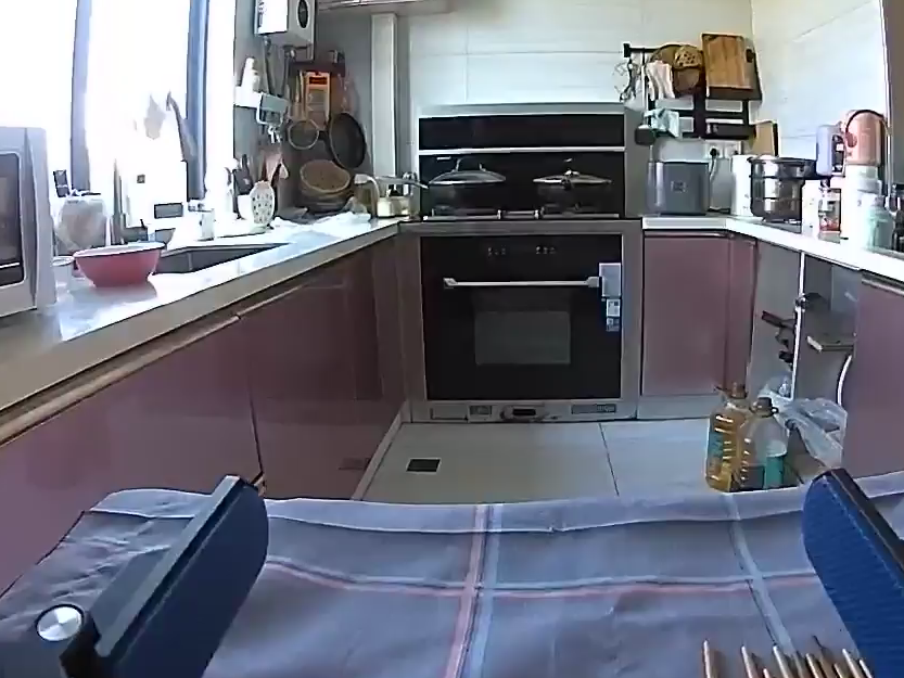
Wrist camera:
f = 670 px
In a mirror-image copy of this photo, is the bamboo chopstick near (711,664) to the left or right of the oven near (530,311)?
Left.

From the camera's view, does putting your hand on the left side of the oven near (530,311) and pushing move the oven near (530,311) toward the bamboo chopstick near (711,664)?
Yes.

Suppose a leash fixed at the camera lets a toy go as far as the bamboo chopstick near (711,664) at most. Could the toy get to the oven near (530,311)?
No.

